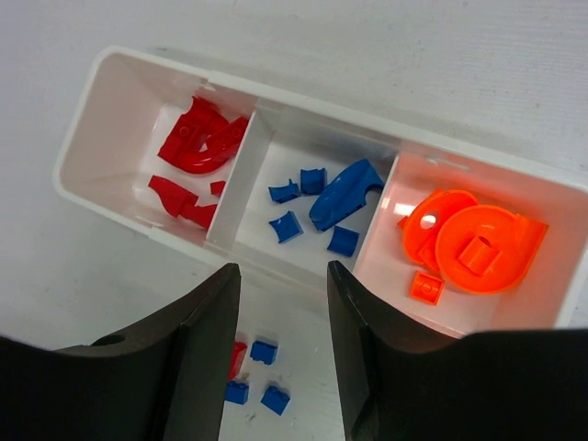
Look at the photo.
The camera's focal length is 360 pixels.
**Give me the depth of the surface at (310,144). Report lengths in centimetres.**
23.5cm.

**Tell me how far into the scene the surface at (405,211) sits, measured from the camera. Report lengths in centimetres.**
22.1cm.

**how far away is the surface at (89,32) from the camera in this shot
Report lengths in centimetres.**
30.1cm.

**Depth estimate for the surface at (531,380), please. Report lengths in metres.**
0.031m.

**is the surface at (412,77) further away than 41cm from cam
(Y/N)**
N.

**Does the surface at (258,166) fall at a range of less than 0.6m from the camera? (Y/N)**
Y.

